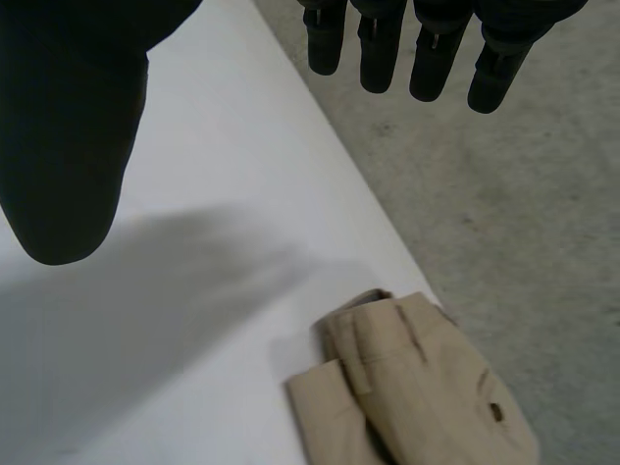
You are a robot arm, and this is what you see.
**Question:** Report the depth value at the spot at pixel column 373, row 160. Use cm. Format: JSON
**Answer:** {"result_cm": 66.5}

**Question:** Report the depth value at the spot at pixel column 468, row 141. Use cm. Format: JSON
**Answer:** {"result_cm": 59.7}

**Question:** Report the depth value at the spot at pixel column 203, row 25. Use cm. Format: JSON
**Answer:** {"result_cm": 45.2}

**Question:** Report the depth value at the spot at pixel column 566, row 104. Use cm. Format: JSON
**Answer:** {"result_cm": 53.6}

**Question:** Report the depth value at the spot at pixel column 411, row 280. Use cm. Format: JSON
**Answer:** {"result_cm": 59.4}

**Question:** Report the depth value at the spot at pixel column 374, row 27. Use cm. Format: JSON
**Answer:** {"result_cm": 12.5}

